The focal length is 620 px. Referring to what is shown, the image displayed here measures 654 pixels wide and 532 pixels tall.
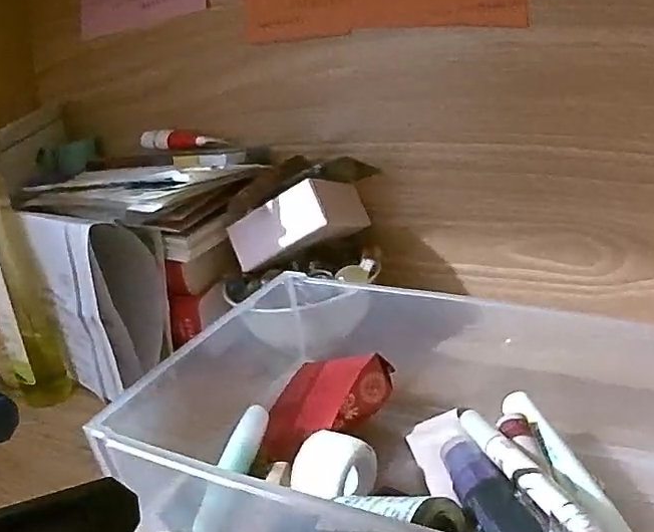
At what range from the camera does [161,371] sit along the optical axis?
28.6 cm

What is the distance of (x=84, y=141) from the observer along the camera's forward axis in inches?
21.40

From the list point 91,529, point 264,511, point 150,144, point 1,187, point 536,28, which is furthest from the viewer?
point 150,144

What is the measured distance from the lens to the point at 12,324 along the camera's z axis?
15.98 inches

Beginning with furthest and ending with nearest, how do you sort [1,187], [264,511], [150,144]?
[150,144], [1,187], [264,511]

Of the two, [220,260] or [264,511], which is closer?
[264,511]

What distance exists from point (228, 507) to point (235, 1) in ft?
1.209

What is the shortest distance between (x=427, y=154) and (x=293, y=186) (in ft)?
0.310

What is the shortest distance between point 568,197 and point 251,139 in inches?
9.55

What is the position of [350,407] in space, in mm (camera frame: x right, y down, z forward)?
(12, 73, 316)

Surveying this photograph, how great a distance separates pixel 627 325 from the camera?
0.880ft

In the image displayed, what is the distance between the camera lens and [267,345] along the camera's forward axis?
353 millimetres

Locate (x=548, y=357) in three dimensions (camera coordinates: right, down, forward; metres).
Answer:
(0.112, 0.045, 0.297)

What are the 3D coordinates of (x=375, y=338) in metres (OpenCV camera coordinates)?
(0.028, 0.041, 0.350)

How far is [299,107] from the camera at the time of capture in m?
0.451

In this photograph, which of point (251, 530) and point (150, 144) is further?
point (150, 144)

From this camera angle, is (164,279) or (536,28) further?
(164,279)

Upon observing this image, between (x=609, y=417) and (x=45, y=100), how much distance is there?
22.63 inches

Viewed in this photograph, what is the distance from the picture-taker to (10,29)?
0.527 metres

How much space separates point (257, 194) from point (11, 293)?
0.190m

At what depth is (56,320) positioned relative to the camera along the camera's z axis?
42.9 cm

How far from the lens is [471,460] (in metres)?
0.249

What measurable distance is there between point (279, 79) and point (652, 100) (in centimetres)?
26.1
